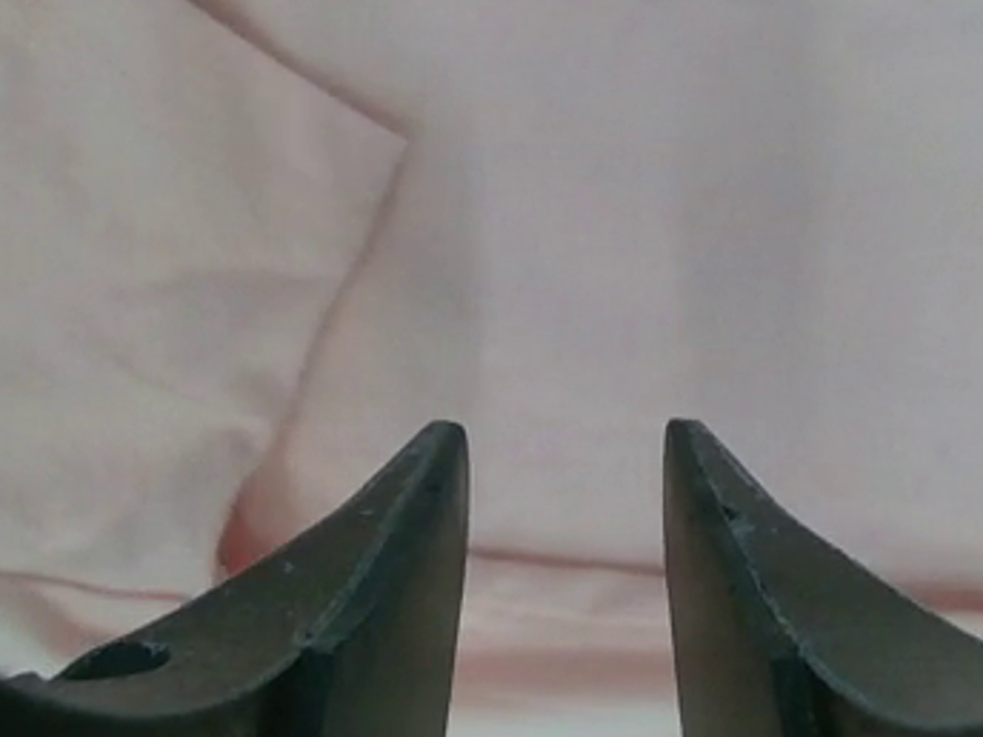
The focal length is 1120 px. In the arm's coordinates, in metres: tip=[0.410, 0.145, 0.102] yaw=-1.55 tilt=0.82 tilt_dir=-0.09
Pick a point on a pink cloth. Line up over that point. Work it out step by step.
Pink cloth: at (878, 55)
Going straight down, the gripper lands at: (518, 364)
Offset right in the image ≈ 0.075 m
Offset up in the image ≈ 0.064 m
Image right, in the arm's axes = (cos(yaw), sin(yaw)) = (cos(-1.55), sin(-1.55)) = (0.021, -1.000)
Image up, in the arm's axes = (-sin(yaw), cos(yaw)) = (1.000, 0.021)
Move = offset right × image right + offset up × image up = 0.075 × (0.021, -1.000) + 0.064 × (1.000, 0.021) = (0.066, -0.074) m
Target = tip + move = (0.410, 0.145) + (0.066, -0.074) = (0.476, 0.071) m
Distance to move = √(0.066² + (-0.074)²) = 0.099 m
Lined up to begin with (within 0.02 m)? 0.099 ≥ 0.02, so no
